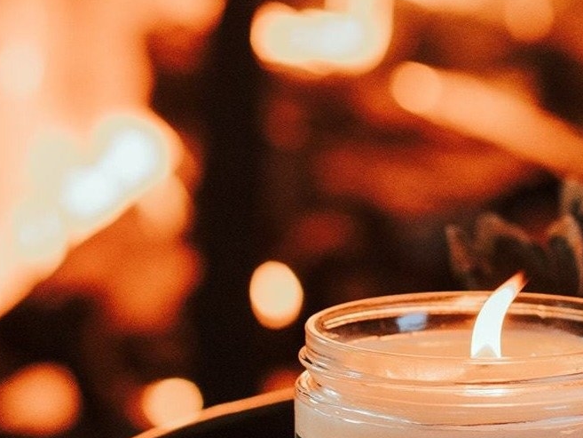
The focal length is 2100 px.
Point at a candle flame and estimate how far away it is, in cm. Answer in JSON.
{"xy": [494, 319], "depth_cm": 53.2}
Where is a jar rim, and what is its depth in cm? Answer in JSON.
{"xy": [461, 307], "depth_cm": 57.4}
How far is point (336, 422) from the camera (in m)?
0.50
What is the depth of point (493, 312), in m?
0.53
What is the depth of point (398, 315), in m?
0.57
